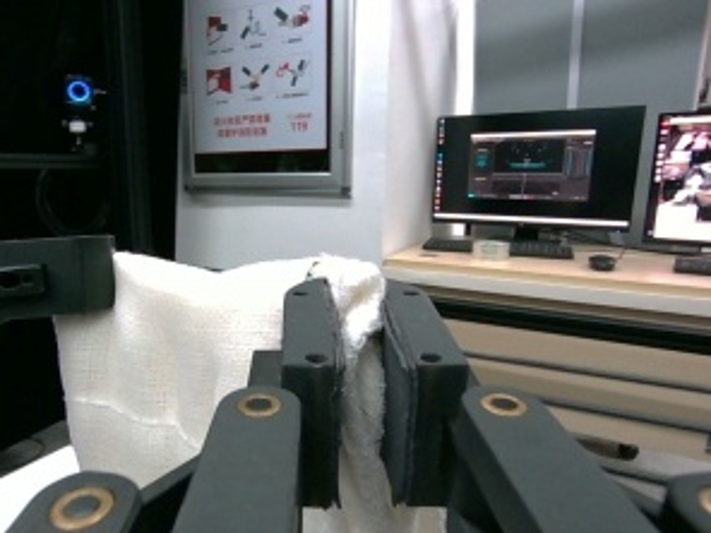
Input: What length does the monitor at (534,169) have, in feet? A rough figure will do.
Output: Best guess, 2 feet.
